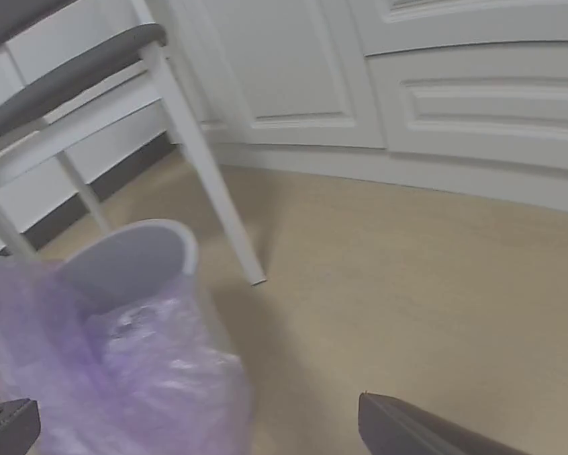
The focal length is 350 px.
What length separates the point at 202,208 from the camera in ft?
2.97

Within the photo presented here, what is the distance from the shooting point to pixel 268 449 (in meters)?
0.37

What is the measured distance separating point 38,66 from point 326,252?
1040mm

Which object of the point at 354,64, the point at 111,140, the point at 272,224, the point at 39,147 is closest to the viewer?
the point at 39,147

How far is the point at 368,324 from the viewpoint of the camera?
1.573ft

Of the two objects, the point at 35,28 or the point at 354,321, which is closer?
the point at 354,321

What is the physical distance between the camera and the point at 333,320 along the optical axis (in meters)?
0.50

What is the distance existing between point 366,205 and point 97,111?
1.689ft

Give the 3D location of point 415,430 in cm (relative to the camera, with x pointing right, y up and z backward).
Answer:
(3.2, -4.5, -7.4)

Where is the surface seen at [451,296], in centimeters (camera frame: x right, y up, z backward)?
(23.4, -9.3, -47.3)

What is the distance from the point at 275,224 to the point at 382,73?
0.36 m

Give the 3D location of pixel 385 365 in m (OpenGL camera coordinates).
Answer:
(0.131, -0.168, -0.423)

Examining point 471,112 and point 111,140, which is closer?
point 471,112

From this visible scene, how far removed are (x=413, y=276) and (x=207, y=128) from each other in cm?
72.2

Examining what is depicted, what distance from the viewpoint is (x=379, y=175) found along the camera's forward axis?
73.0cm

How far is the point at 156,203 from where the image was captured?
40.61 inches

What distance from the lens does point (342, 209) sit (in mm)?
710

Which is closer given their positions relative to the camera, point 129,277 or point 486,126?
point 129,277

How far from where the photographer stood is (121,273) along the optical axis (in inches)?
15.70

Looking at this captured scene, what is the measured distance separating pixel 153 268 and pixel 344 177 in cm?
52.8

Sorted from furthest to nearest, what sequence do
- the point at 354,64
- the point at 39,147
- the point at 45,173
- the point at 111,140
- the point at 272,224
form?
the point at 111,140
the point at 45,173
the point at 272,224
the point at 354,64
the point at 39,147

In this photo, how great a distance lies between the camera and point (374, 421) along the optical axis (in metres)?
0.09

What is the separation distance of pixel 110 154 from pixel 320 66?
0.95m
